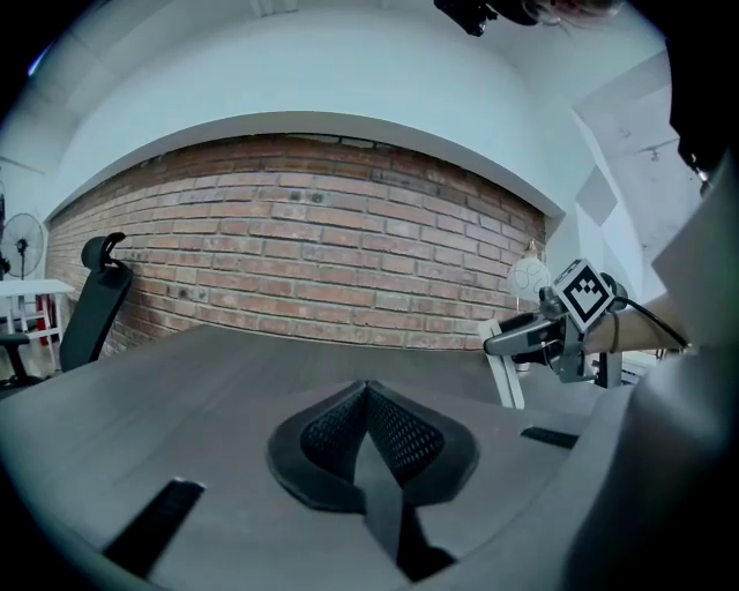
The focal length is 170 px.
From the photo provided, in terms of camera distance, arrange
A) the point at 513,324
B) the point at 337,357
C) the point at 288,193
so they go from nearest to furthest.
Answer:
the point at 513,324 < the point at 337,357 < the point at 288,193

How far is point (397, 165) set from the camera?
510 mm

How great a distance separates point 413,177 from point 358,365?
24.29 inches

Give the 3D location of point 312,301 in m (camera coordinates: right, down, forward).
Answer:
(-0.162, 0.013, 0.515)

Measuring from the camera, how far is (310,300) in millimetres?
514

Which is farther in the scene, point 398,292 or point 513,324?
point 398,292

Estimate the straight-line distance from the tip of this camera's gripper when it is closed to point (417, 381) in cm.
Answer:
29.1

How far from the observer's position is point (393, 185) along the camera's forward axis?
514mm

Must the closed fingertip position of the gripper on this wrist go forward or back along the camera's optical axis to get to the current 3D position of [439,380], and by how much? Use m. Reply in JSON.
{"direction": "forward", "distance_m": 0.250}

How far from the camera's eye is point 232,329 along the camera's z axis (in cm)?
47.2

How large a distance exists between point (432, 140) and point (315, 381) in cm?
70.9

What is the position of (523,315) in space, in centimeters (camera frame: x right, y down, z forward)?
(27.0, 3.1, 23.9)

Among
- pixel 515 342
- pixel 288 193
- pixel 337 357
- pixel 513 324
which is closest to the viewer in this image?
pixel 515 342

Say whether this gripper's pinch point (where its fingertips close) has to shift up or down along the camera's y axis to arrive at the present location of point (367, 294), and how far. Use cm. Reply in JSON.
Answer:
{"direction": "up", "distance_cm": 6.2}

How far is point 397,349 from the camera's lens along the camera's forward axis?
1.814ft

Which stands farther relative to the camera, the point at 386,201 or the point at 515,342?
the point at 386,201

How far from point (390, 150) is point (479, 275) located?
21.77 inches

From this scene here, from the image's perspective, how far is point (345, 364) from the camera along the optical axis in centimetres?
39.6

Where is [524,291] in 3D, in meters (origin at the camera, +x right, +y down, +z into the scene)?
(0.440, -0.017, 0.386)

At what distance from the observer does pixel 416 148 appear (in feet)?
1.479

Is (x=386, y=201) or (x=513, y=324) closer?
(x=513, y=324)

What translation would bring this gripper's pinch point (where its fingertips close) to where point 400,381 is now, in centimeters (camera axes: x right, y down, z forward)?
(6.3, 12.3, 23.2)

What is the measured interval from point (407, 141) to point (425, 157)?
0.128 metres

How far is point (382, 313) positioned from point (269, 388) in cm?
37.6

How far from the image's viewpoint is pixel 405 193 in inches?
20.54

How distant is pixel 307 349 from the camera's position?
447 millimetres

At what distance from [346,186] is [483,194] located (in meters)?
0.531
